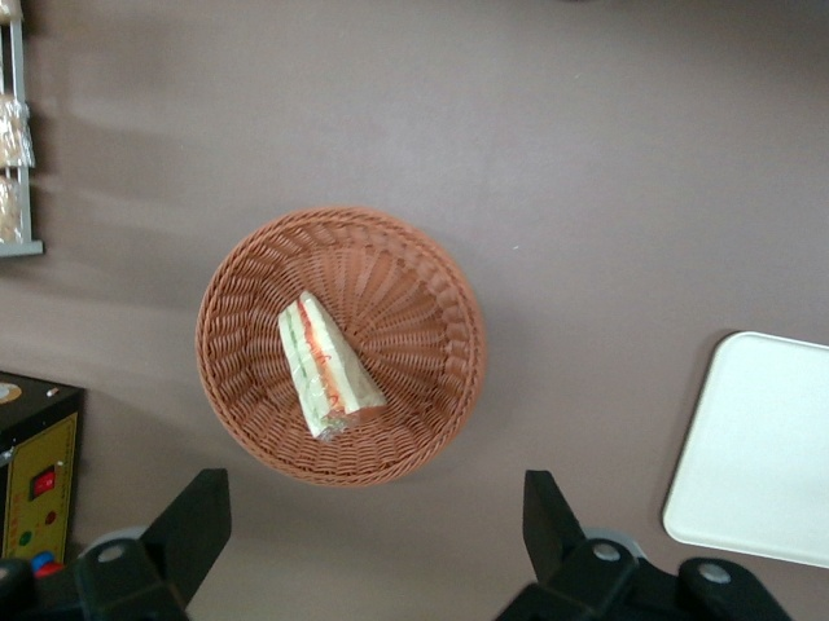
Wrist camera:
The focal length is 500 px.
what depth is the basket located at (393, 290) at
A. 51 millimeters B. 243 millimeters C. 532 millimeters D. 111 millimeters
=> C
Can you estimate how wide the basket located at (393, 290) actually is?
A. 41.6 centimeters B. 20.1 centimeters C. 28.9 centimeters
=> C
